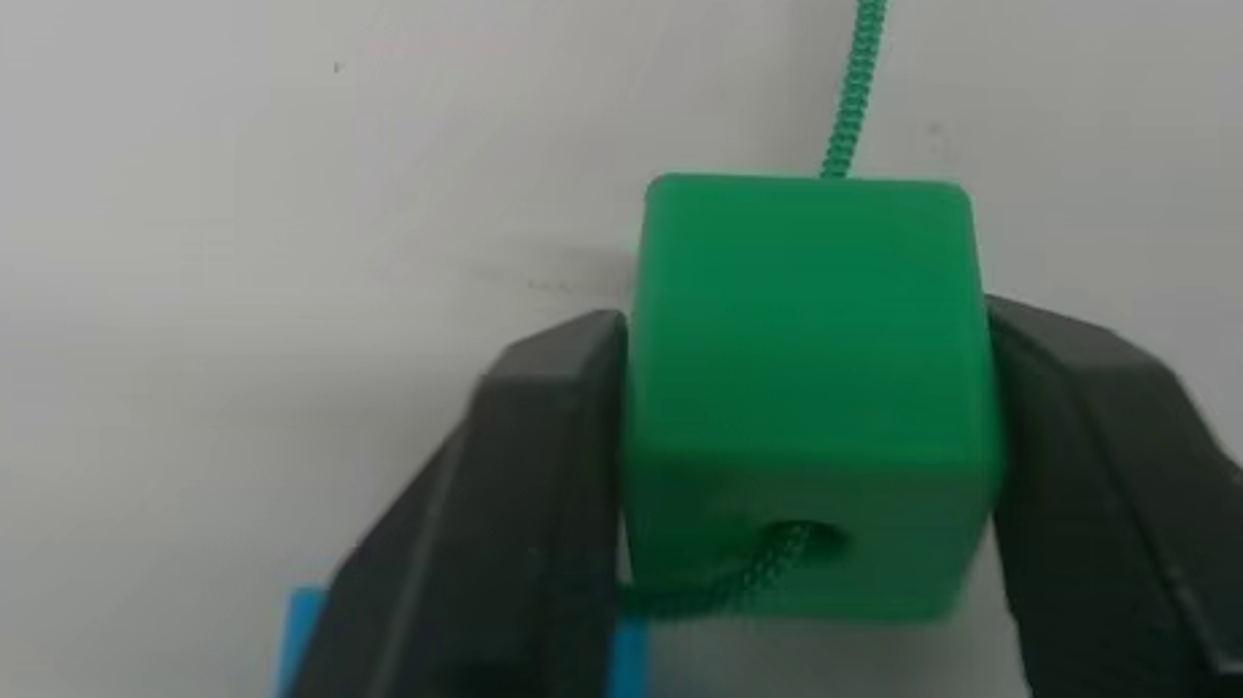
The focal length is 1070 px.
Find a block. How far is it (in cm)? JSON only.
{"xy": [812, 381], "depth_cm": 8.1}
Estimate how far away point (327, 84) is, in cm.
12.5
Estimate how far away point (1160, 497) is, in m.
0.06
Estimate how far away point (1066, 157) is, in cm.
11.5
